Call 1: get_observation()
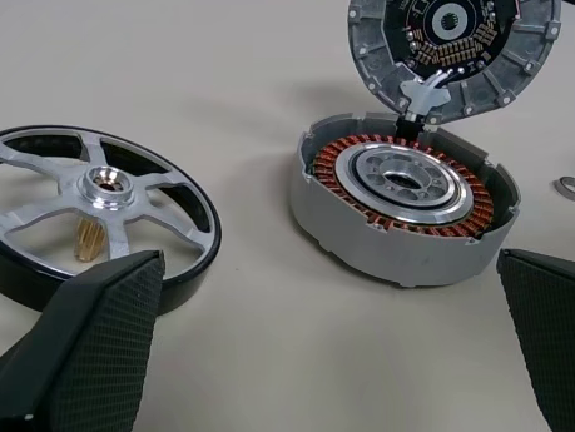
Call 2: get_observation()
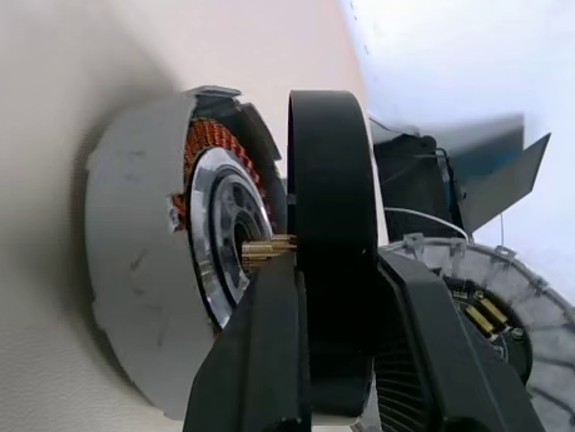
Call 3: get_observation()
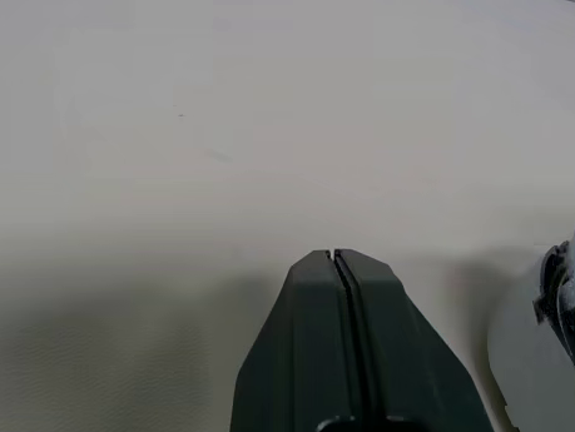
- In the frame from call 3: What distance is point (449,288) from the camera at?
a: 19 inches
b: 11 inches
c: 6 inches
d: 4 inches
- c
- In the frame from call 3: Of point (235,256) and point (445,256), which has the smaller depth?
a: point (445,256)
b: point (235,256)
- b
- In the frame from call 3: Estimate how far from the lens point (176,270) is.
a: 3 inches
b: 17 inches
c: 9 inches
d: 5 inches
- d
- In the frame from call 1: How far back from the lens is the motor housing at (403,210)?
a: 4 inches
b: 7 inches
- b
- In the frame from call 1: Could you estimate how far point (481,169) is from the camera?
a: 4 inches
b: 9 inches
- b
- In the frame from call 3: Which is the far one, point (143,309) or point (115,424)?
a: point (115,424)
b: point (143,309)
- b
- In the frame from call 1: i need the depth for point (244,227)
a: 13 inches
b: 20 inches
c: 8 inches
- c
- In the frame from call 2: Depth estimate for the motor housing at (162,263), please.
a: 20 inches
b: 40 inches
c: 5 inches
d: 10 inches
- c
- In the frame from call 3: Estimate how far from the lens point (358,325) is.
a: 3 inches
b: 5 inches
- a
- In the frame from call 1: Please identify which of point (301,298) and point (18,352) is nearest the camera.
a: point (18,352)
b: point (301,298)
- a
